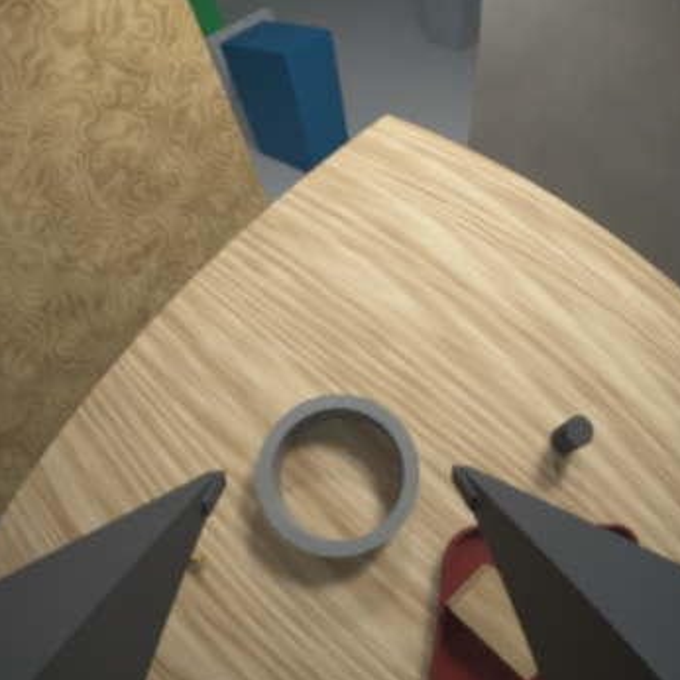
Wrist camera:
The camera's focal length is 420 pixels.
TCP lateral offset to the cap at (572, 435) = 13.6 cm right.
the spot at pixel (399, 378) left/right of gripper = Right.
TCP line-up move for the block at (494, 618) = 8.7 cm right, 11.0 cm down.
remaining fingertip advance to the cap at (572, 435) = 8.8 cm.
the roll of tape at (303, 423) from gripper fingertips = 12.9 cm.
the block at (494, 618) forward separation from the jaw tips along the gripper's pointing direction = 4.4 cm.
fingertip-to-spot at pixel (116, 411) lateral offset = 16.7 cm left.
